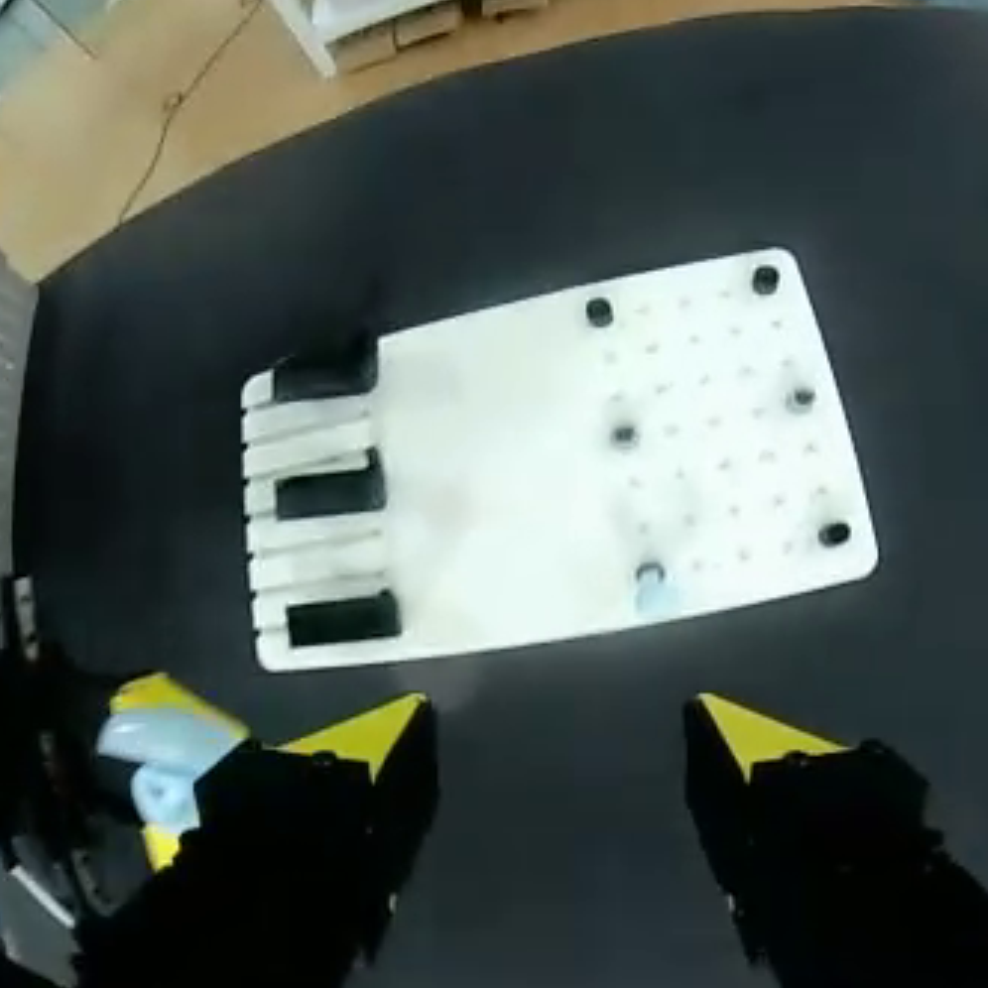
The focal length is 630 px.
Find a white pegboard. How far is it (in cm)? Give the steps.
Pixel: (653, 468)
Endpoints: (507, 308), (575, 634)
Size in the image = √((575 − 507)² + (634 − 308)²) = 333 px
True size ≈ 15.5 cm
Depth = focal length × true size ÷ size in the image = 630 × 15.5 ÷ 333 = 29.3 cm
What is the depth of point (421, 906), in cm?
25.4
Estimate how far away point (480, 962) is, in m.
0.24
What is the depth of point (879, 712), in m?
0.24
